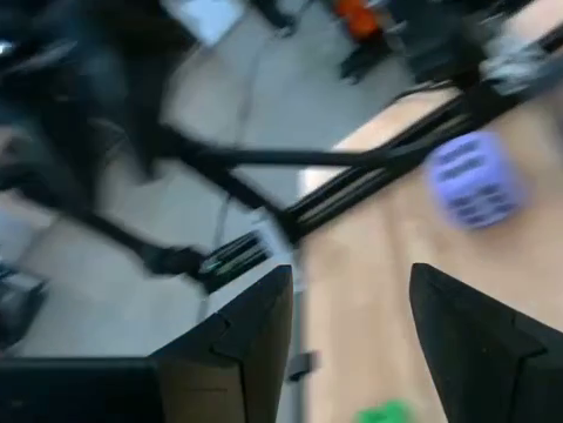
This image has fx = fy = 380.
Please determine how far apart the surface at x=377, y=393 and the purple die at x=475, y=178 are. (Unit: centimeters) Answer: 26.2 centimeters
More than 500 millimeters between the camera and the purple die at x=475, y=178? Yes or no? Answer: No.
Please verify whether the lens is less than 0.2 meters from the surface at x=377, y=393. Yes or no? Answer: No.
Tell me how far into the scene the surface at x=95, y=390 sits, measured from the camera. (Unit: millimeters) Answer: Close to 37 millimeters.
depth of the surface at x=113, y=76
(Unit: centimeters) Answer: It's 17.4 centimeters away.
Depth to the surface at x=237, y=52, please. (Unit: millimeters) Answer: The camera is 5247 millimeters from the surface at x=237, y=52.
